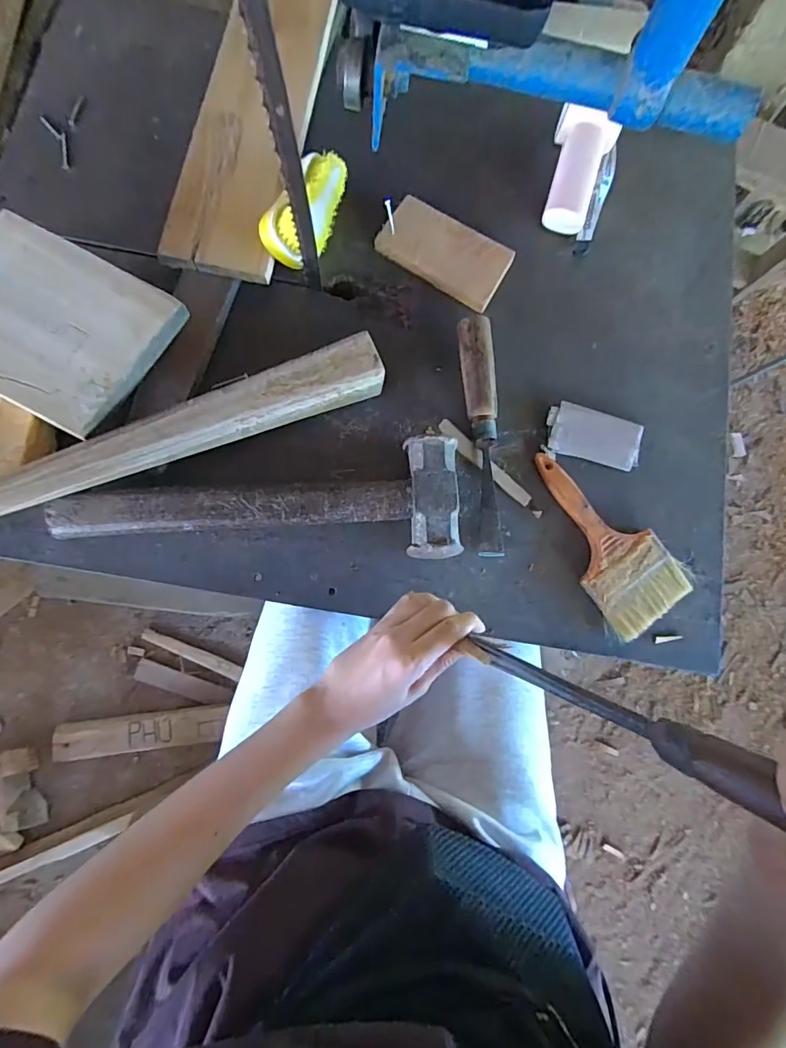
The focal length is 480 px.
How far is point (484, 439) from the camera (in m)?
0.456
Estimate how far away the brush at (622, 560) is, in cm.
47.1
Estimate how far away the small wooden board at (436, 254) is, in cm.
50.4
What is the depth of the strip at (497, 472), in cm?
47.9
